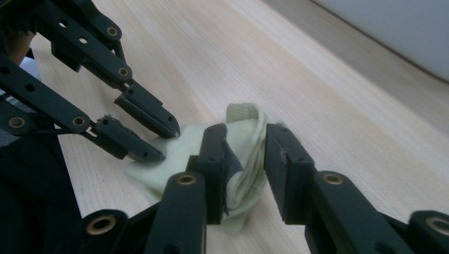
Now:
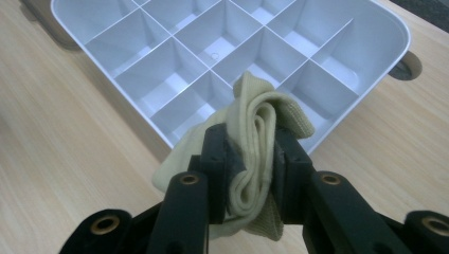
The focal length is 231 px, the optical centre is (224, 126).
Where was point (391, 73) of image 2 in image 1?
out of view
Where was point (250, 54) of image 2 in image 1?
out of view
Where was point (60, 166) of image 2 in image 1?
[185, 44]
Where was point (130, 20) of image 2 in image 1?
out of view
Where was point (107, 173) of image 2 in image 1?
[246, 53]
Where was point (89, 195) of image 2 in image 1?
[222, 74]
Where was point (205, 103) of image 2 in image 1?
out of view
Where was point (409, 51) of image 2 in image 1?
out of view
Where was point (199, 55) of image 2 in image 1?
out of view
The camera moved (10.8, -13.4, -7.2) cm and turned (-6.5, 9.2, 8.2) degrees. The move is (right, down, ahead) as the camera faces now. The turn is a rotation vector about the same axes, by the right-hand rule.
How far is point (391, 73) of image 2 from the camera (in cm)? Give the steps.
Same point in image 1: out of view, so can't triangulate
Estimated depth ≈ 28.4 cm
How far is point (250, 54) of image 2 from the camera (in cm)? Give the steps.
Same point in image 1: out of view, so can't triangulate
Estimated depth ≈ 26.8 cm
